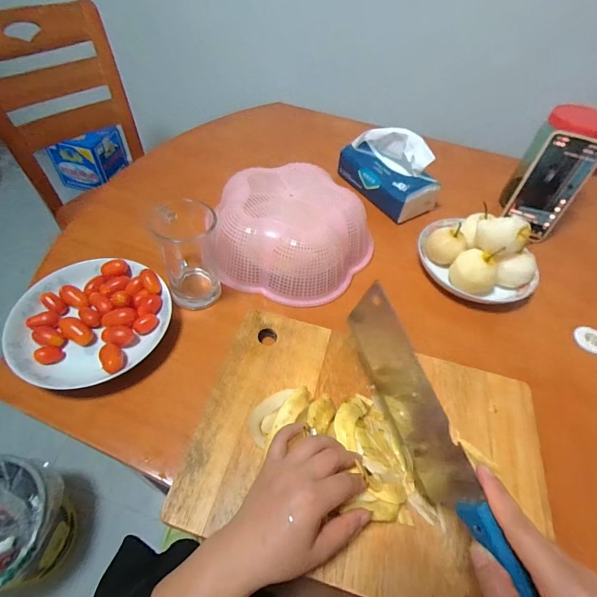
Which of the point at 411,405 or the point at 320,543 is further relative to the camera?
the point at 411,405

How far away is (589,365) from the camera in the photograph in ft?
1.597

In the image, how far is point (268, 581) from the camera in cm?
26.0

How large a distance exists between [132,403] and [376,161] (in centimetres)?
55.2

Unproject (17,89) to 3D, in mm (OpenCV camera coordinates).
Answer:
(-744, -552, 878)

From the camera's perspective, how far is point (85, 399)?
1.212ft

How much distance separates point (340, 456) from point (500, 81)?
1.342m

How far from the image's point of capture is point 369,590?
0.303 metres

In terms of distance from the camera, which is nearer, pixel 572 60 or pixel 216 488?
pixel 216 488

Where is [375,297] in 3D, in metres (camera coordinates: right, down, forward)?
(0.068, -0.001, 0.326)

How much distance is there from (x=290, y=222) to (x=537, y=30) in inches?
45.76

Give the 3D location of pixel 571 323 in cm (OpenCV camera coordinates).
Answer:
(38.4, 3.6, 53.0)

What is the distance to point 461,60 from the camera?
3.820 feet

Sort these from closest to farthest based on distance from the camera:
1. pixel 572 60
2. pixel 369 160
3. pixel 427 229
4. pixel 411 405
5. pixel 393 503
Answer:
pixel 393 503 < pixel 411 405 < pixel 427 229 < pixel 369 160 < pixel 572 60

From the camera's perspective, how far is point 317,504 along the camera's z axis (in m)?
0.273

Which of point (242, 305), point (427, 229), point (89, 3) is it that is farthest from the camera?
point (89, 3)

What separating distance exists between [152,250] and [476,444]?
1.667 ft

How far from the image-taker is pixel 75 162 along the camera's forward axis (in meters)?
1.509

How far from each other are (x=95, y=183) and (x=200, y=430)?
1.632 metres

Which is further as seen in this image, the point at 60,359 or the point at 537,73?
the point at 537,73

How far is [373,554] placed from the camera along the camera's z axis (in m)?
0.318

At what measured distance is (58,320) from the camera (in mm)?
422

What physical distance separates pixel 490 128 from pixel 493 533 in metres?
1.363
